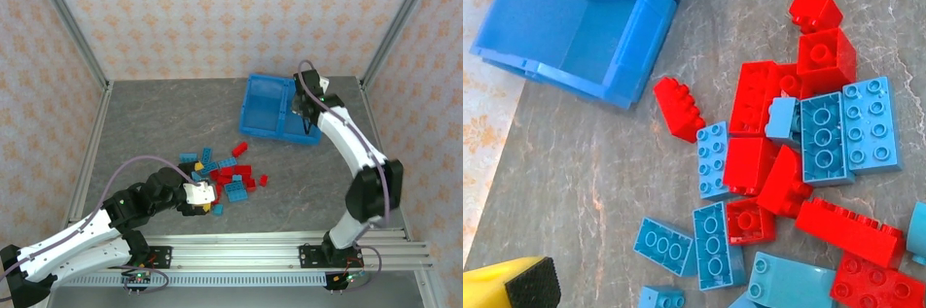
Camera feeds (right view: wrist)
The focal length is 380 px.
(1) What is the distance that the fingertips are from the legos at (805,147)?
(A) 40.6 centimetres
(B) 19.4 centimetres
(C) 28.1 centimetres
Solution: (B) 19.4 centimetres
